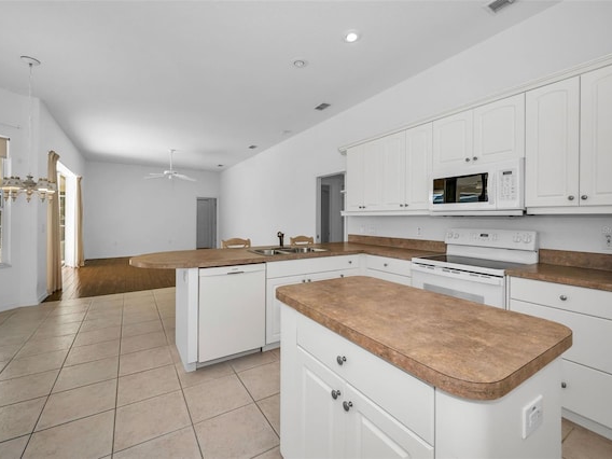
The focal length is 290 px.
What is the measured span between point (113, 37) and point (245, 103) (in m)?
1.79

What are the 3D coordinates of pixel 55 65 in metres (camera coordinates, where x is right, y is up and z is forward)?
(-2.72, 1.78, 3.04)

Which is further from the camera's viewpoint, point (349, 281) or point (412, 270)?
point (412, 270)

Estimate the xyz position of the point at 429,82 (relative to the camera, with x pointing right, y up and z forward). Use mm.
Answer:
(1356, 1627, 3246)

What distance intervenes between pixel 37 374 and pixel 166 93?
3315 mm

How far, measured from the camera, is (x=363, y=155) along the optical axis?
138 inches

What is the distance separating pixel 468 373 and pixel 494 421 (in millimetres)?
109

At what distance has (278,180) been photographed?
247 inches

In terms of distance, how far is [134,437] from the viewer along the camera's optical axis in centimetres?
161

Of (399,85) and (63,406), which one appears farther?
(399,85)

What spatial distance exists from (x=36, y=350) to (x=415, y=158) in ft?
13.3

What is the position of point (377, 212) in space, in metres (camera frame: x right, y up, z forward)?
(0.82, 0.19, 3.37)

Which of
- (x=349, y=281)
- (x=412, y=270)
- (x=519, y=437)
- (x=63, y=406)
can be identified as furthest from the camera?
(x=412, y=270)

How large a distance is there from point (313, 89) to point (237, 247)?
86.8 inches

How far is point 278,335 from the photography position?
107 inches

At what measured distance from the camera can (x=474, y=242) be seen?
2.67 m

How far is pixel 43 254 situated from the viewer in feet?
14.0

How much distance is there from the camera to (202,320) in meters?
2.29

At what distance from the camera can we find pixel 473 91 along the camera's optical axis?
113 inches

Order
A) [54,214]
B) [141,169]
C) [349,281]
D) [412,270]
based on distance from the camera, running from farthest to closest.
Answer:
1. [141,169]
2. [54,214]
3. [412,270]
4. [349,281]

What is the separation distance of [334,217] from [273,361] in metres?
4.29

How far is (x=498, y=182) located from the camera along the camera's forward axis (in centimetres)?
227
